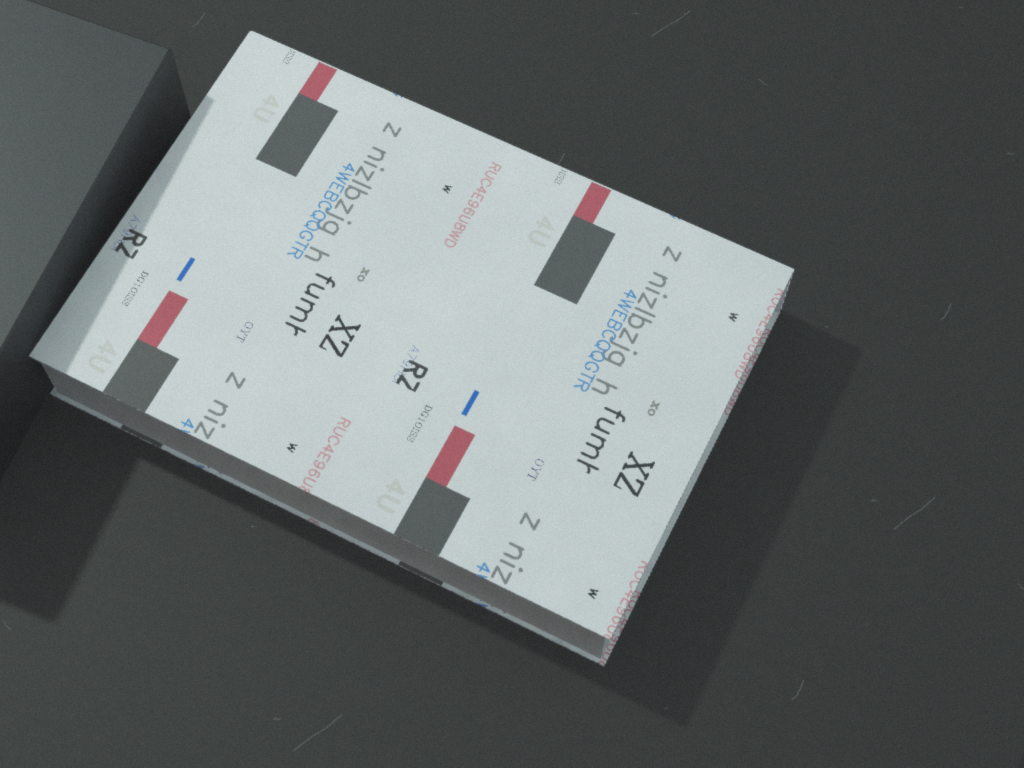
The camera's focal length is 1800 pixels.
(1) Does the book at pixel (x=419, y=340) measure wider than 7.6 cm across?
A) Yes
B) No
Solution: A)
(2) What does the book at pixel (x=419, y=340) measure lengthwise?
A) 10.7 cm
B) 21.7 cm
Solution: B)
